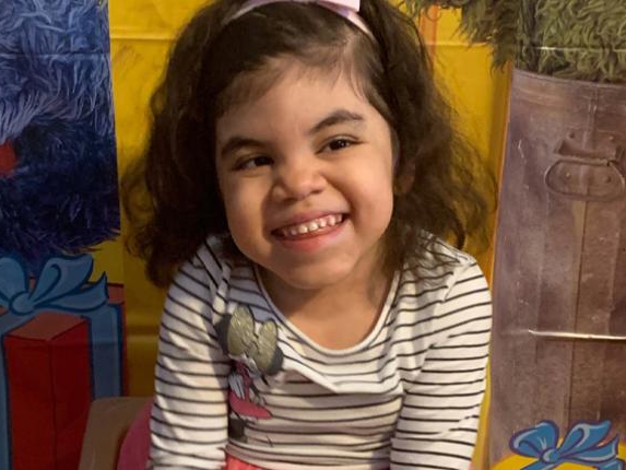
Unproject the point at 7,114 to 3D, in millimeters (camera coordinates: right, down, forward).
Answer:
(-334, -132, 999)

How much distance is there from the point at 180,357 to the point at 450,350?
0.25 m

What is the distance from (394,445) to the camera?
86cm

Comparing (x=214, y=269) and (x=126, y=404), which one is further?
(x=126, y=404)

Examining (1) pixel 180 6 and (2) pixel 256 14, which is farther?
(1) pixel 180 6

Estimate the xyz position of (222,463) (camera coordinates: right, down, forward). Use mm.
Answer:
(-88, 222, 887)

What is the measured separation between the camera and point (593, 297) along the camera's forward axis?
3.44 ft

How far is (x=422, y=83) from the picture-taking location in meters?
0.83

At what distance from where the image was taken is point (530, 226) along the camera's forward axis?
3.39 ft

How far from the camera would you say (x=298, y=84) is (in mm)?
734

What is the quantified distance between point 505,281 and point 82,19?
553 millimetres

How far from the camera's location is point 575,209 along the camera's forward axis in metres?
1.01

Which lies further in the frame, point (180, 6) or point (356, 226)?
point (180, 6)

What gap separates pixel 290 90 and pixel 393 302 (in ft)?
0.77

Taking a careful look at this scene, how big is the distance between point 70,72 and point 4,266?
241 mm

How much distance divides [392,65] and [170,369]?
34 cm

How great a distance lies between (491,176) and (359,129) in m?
0.32

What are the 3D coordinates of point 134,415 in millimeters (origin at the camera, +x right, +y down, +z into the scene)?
(-203, 207, 1046)

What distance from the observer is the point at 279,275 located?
843mm

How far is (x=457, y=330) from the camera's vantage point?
84 centimetres

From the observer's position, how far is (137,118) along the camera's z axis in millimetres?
1022
